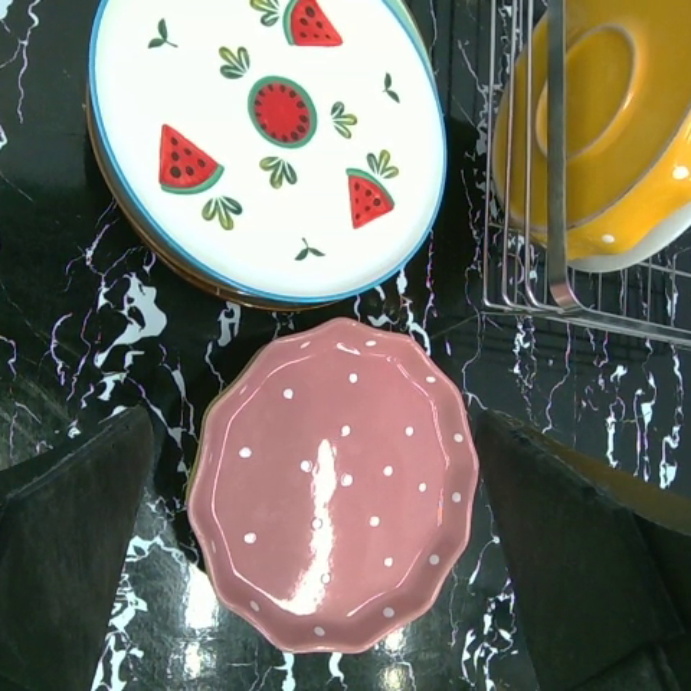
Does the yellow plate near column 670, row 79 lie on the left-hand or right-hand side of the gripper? right
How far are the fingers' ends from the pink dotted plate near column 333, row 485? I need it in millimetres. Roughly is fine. 206
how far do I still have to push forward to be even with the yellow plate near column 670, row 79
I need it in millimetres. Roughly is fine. 213
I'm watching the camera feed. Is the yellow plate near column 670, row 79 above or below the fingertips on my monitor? above
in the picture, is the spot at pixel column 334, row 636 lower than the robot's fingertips yes
